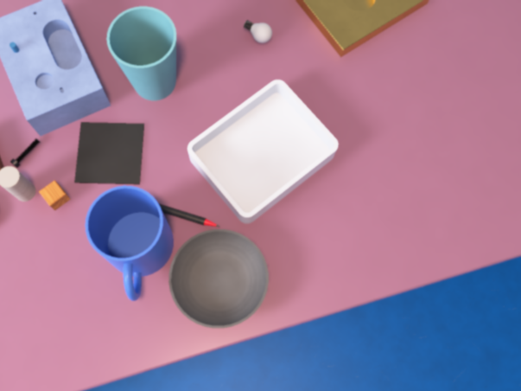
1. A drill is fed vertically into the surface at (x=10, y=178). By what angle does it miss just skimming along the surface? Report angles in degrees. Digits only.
90
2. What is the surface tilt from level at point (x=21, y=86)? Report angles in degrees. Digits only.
0
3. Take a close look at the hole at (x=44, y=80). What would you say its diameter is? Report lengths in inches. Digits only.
1
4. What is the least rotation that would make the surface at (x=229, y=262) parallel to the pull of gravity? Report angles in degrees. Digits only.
89
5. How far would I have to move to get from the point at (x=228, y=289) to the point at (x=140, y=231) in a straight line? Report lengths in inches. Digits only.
5
